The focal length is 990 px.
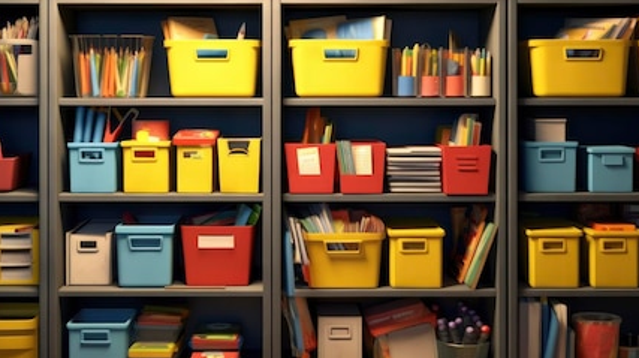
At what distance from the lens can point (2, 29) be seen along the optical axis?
12.6 feet

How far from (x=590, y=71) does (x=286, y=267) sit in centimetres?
134

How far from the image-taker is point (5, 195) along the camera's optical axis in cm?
364

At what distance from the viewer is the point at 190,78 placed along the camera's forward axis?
3686 millimetres

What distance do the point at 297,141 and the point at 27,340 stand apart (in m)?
1.32

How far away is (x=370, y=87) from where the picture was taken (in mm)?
3712

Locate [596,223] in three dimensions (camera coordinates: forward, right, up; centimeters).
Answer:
(386, 106, -17)

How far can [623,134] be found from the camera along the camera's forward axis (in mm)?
4111

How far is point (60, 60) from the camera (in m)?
3.67

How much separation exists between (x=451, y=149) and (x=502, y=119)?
0.71 feet

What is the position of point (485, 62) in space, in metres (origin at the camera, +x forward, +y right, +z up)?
(3.74, 0.62, 0.44)

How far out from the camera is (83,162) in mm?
3673

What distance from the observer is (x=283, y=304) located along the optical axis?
12.4ft

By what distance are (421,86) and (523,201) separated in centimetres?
60

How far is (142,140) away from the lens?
146 inches

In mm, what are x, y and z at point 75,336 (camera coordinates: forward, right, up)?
(3666, -918, -592)

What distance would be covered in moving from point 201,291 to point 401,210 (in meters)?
0.93

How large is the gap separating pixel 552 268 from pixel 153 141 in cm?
158
